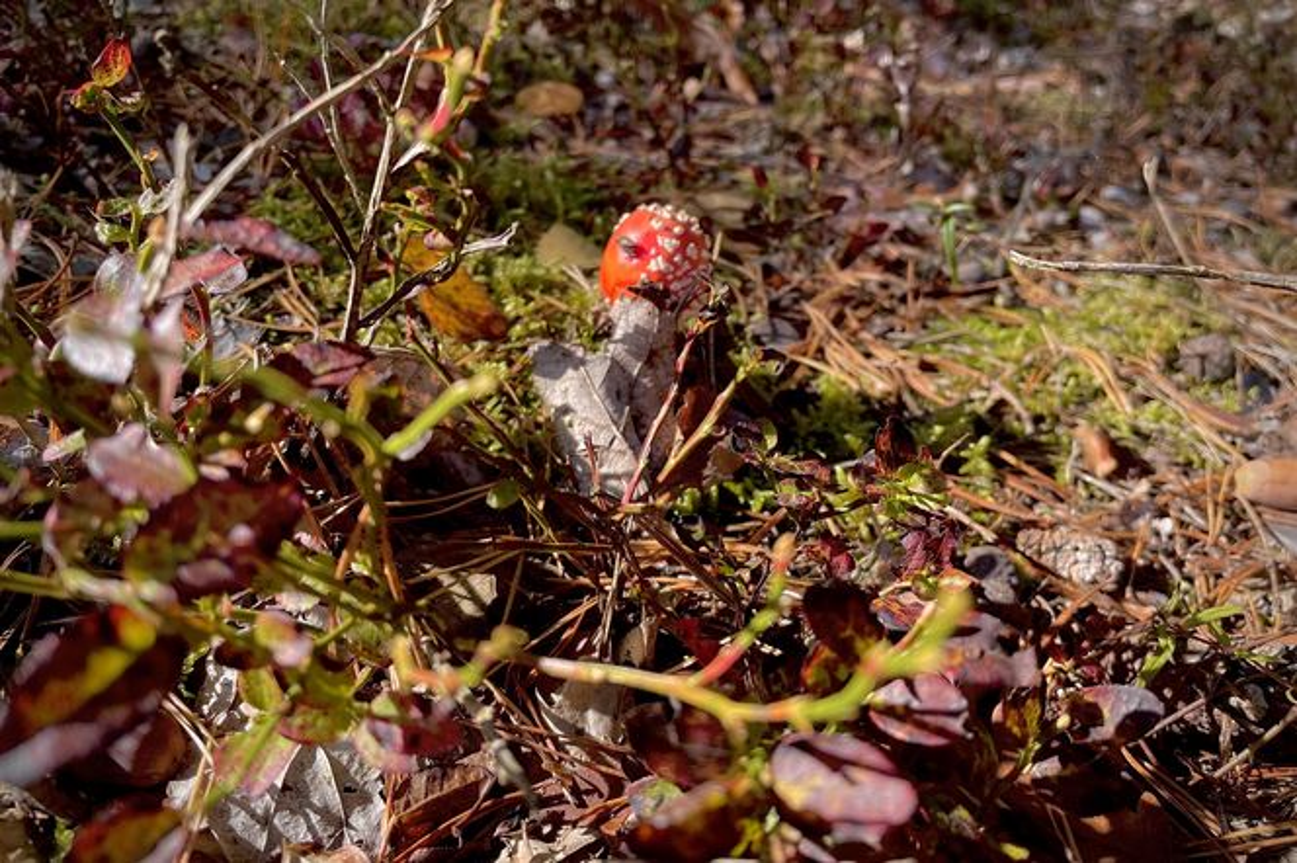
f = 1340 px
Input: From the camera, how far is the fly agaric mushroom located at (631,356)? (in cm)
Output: 33.7
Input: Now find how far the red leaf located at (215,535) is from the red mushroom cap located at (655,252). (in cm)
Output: 18.2
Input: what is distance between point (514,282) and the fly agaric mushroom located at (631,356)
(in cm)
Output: 8.6
